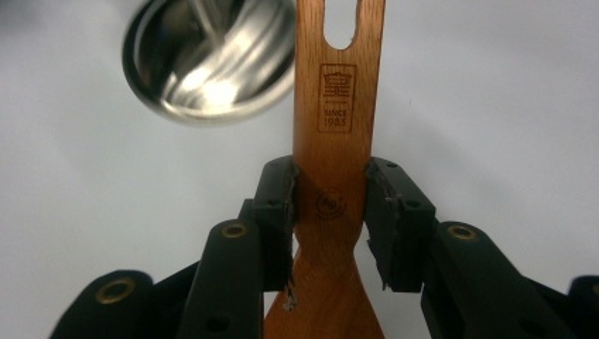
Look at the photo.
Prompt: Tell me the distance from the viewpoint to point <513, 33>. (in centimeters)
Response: ~23 cm

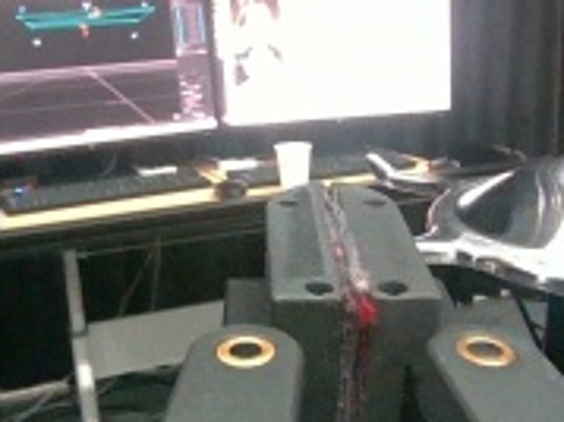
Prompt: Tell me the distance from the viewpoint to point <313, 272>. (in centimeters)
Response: ~9 cm

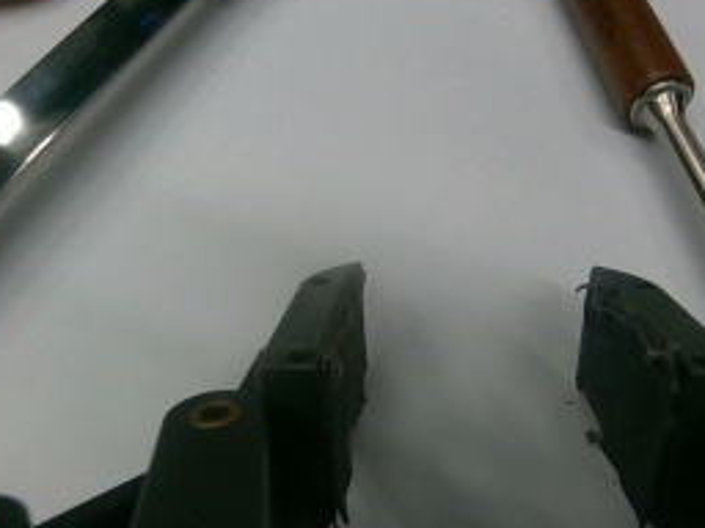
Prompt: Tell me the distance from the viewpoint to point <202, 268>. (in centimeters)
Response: ~13 cm

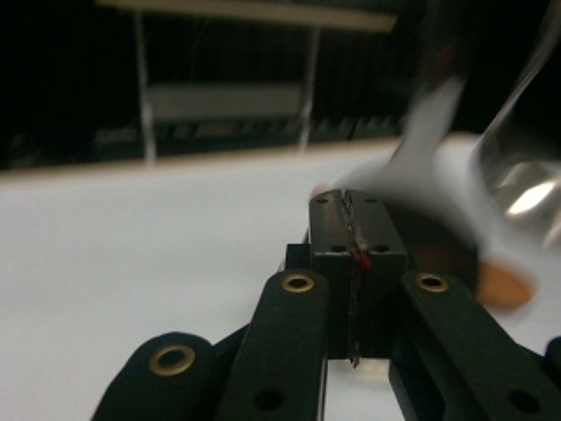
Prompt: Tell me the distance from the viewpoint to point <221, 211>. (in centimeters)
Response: ~37 cm

